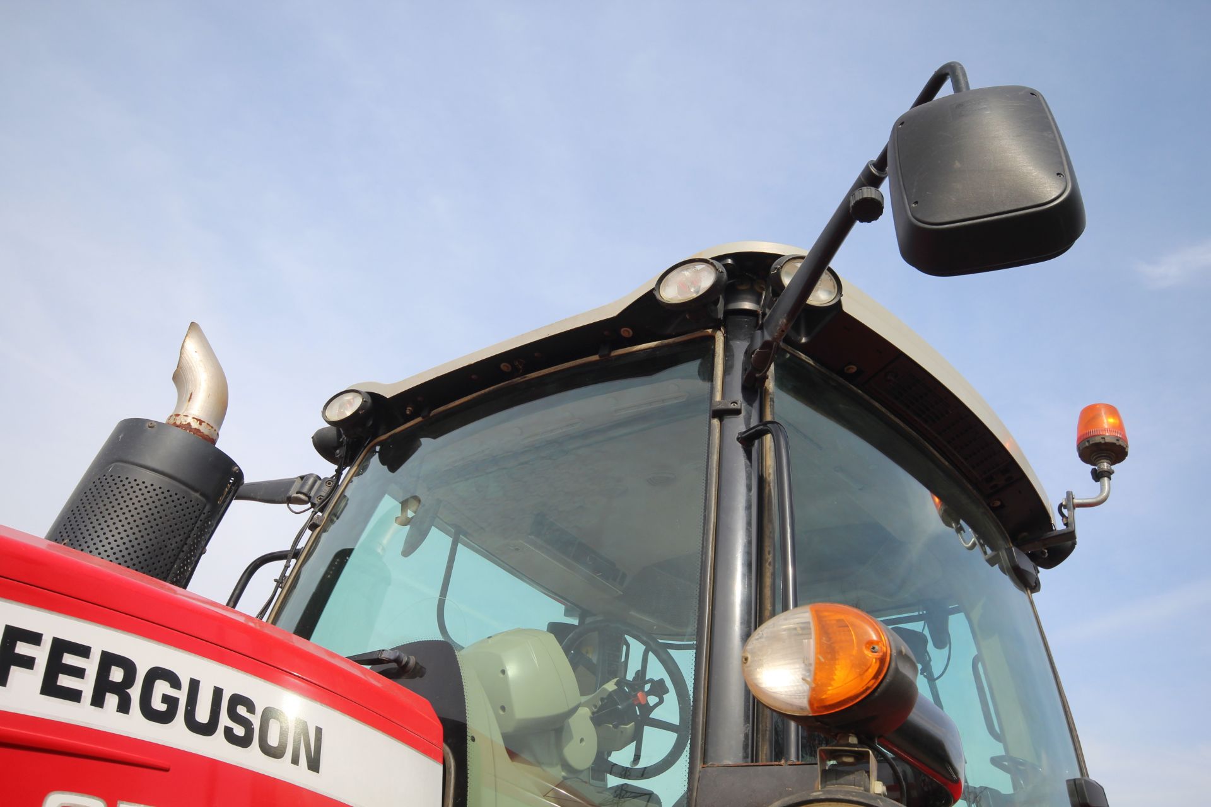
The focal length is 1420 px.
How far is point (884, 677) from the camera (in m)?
1.751
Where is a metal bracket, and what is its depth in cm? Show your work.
Position in the image: (288, 490)
Opposite edges: (235, 493), (335, 485)
Span in the image = sqrt((335 - 235)^2 + (493 - 485)^2) = 100 px
Actual span: about 20.4 cm
Distance = focal length * actual span / span in the image = 1420 * 20.4 / 100 = 289.7 cm
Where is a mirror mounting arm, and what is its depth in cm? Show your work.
Position in the image: (833, 241)
Opposite edges: (743, 381), (954, 62)
Span in the image = sqrt((954 - 743)^2 + (381 - 62)^2) = 382 px
Actual span: about 60.2 cm
Distance = focal length * actual span / span in the image = 1420 * 60.2 / 382 = 223.8 cm
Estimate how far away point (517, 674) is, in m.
2.224
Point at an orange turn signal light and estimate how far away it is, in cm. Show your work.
Position in the image: (817, 658)
Opposite edges: (743, 673), (890, 644)
Span in the image = sqrt((890 - 743)^2 + (673 - 644)^2) = 150 px
Actual span: about 18.7 cm
Distance = focal length * actual span / span in the image = 1420 * 18.7 / 150 = 177.0 cm
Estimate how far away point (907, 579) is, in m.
2.640
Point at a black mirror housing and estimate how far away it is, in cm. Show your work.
Position in the image: (982, 183)
Opposite edges: (888, 159), (1084, 207)
Span in the image = sqrt((1084 - 888)^2 + (207 - 159)^2) = 202 px
Actual span: about 26.9 cm
Distance = focal length * actual span / span in the image = 1420 * 26.9 / 202 = 189.1 cm
